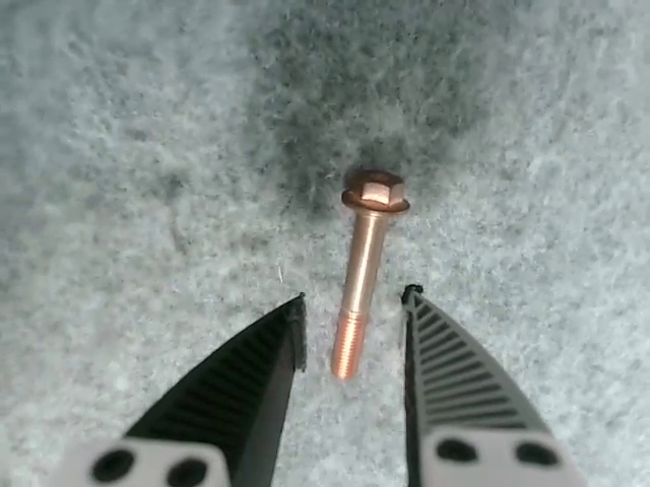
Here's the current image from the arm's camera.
Checking: how far is the copper bolt at [365, 265] from my camera right now? No need to be exact.
Answer: 144 mm
Between the copper bolt at [365, 265] and the point at [33, 274], what's the distance? No need to be exact.
Answer: 94 mm
From the camera's point of view, is the point at [210, 469] or the point at [499, 284] farther away?
Answer: The point at [499, 284]
I need the actual distance from the point at [427, 412] to the point at [372, 398], not the on-screen one. No need to be exact.
Answer: 95 mm
From where this photo was taken, how far away is the point at [372, 398]? No need to be exact.
Answer: 177 mm
Find the distance between the point at [33, 274] and the camera. No need to be exact.
Answer: 124 mm
Looking at this photo, what's the depth of the point at [84, 222]? No need to be exact.
Answer: 124 mm
